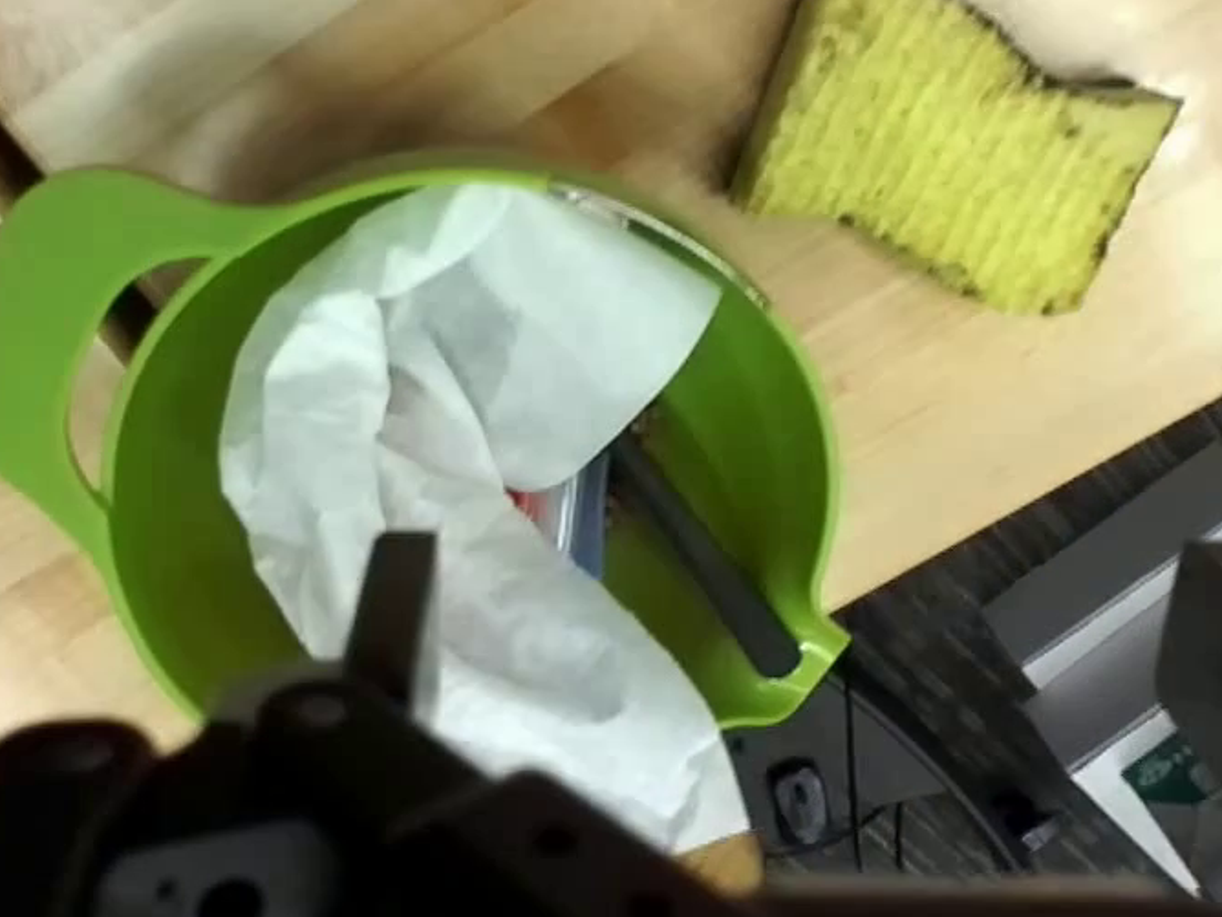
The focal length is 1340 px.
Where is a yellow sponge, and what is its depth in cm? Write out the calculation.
Pixel: (963, 147)
Endpoints: (771, 71), (1124, 213)
Span in pixels = sqrt((1124 - 771)**2 + (213 - 71)**2) = 380 px
Physical span ~ 11.3 cm
Depth = focal length * physical span / span in pixels = 1340 * 11.3 / 380 = 39.8 cm
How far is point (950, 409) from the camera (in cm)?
44.7
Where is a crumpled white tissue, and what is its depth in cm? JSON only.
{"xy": [469, 374], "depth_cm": 35.3}
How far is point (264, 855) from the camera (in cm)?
11.2
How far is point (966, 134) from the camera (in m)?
0.37
